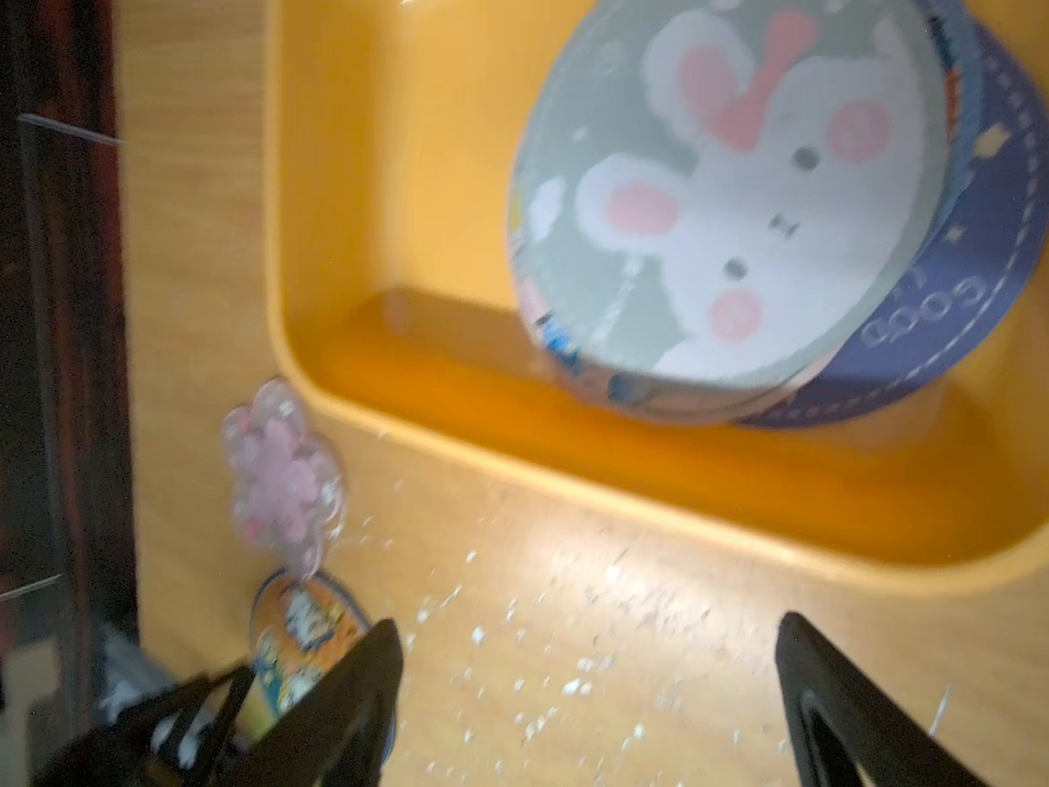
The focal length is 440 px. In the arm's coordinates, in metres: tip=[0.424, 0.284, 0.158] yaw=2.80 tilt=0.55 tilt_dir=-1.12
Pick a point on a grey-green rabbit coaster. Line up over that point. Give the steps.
Grey-green rabbit coaster: at (726, 197)
Spot straight below the gripper: (657, 519)
Gap right in the picture ≈ 0.017 m
Gap up in the picture ≈ 0.121 m
Picture right, in the arm's axes = (cos(yaw), sin(yaw)) = (cos(2.80), sin(2.80)) = (-0.942, 0.335)
Picture up, in the arm's axes = (-sin(yaw), cos(yaw)) = (-0.335, -0.942)
Move = gap right * picture right + gap up * picture up = 0.017 * (-0.942, 0.335) + 0.121 * (-0.335, -0.942) = (-0.057, -0.108) m
New position = tip + move = (0.424, 0.284) + (-0.057, -0.108) = (0.367, 0.176) m
Length of the move = sqrt((-0.057)^2 + (-0.108)^2) = 0.122 m
Lined up before the move (within 0.02 m)? 0.122 >= 0.02, so no
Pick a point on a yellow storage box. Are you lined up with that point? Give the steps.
Yellow storage box: at (419, 204)
Spot straight below the gripper: (657, 519)
Gap right in the picture ≈ -0.171 m
Gap up in the picture ≈ 0.145 m
Picture right, in the arm's axes = (cos(yaw), sin(yaw)) = (cos(2.80), sin(2.80)) = (-0.942, 0.335)
Picture up, in the arm's axes = (-sin(yaw), cos(yaw)) = (-0.335, -0.942)
Move = gap right * picture right + gap up * picture up = -0.171 * (-0.942, 0.335) + 0.145 * (-0.335, -0.942) = (0.113, -0.194) m
New position = tip + move = (0.424, 0.284) + (0.113, -0.194) = (0.537, 0.090) m
Length of the move = sqrt(0.113^2 + (-0.194)^2) = 0.225 m
Lined up (within 0.02 m)? 0.225 >= 0.02, so no
